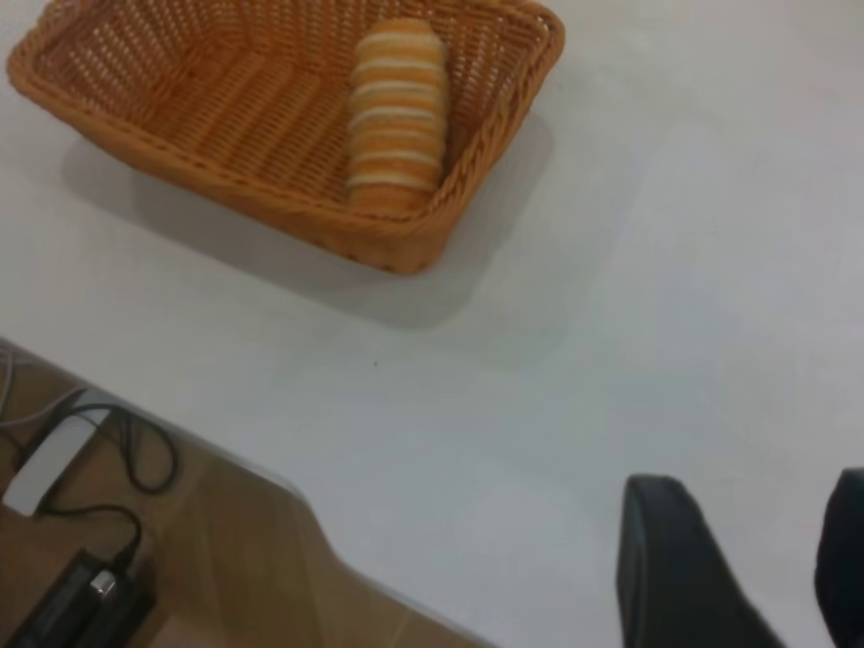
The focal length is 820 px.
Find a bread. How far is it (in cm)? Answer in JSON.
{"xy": [400, 100], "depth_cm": 49.9}
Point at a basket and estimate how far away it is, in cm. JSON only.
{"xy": [213, 95], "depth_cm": 58.0}
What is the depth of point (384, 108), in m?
0.50
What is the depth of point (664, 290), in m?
0.51
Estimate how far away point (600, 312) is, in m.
0.50
